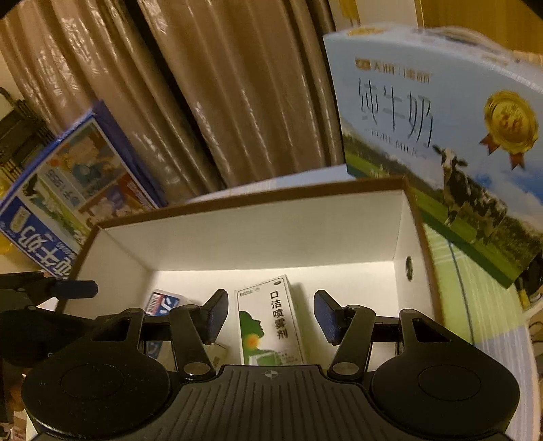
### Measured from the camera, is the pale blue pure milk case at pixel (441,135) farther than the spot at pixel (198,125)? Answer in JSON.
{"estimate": false}

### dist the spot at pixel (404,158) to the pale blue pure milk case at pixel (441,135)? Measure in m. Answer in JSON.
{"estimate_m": 0.063}

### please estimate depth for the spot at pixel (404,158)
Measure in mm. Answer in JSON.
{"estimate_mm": 236}

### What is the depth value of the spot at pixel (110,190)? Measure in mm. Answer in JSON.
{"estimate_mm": 328}

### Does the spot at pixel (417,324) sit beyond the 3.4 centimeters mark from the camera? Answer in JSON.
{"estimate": true}

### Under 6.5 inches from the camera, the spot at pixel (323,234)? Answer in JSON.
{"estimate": false}

